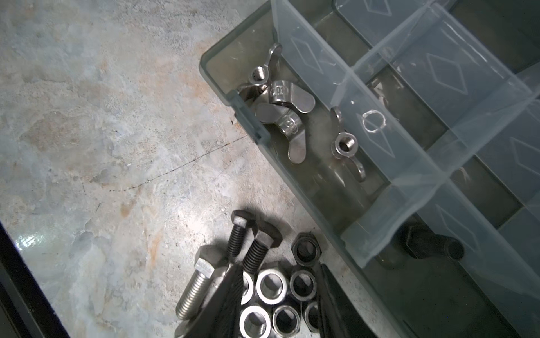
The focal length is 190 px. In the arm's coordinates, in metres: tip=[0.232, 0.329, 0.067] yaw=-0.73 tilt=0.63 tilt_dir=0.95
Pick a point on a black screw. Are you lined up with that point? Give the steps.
Black screw: at (242, 217)
Spot straight below the gripper: (281, 244)
Error right in the picture ≈ -0.028 m
Error up in the picture ≈ 0.022 m
Picture right, in the arm's axes = (cos(yaw), sin(yaw)) = (cos(-0.73), sin(-0.73)) = (0.745, -0.667)
Picture up, in the arm's axes = (-sin(yaw), cos(yaw)) = (0.667, 0.745)
Move = error right × picture right + error up × picture up = -0.028 × (0.745, -0.667) + 0.022 × (0.667, 0.745) = (-0.006, 0.035) m
Target = tip + move = (0.232, 0.329) + (-0.006, 0.035) = (0.226, 0.364) m
Distance to move = √((-0.006)² + 0.035²) = 0.036 m
Lined up (within 0.02 m)? 0.036 ≥ 0.02, so no
